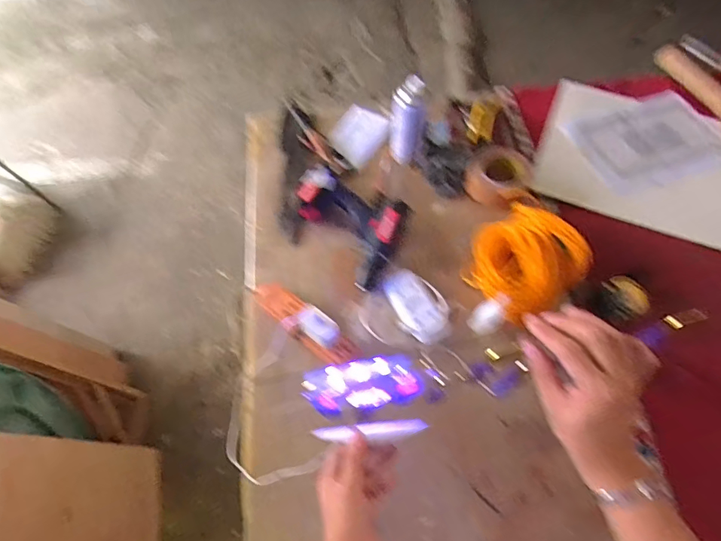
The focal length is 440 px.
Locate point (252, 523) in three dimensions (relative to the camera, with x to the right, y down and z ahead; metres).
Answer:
(-0.156, 0.361, 0.622)

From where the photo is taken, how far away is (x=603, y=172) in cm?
94.9

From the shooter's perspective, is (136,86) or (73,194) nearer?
(73,194)

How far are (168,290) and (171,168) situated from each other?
0.644m

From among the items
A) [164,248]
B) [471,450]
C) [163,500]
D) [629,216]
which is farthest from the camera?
[164,248]

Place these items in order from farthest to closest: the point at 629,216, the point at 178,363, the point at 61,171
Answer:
1. the point at 61,171
2. the point at 178,363
3. the point at 629,216

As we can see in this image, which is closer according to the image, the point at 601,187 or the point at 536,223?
the point at 536,223

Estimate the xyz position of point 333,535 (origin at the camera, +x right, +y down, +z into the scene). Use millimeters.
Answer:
(-28, 260, 435)

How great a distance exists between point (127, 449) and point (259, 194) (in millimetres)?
877

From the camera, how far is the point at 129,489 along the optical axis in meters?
1.185

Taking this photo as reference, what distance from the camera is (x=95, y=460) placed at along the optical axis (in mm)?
1119

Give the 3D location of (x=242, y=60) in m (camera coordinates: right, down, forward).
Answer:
(-0.584, -1.030, 2.130)

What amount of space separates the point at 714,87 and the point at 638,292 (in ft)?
2.256

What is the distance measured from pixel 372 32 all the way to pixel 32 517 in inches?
107.06

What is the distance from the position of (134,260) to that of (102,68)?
4.415 feet

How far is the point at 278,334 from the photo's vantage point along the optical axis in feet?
2.416

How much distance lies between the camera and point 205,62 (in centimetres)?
220.9

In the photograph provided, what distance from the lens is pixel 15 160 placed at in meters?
1.907

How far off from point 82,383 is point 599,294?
1.289m

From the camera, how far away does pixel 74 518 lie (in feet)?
3.326

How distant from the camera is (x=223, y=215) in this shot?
1.770m

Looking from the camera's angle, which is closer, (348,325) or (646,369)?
(646,369)

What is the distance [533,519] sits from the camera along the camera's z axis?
0.636 metres
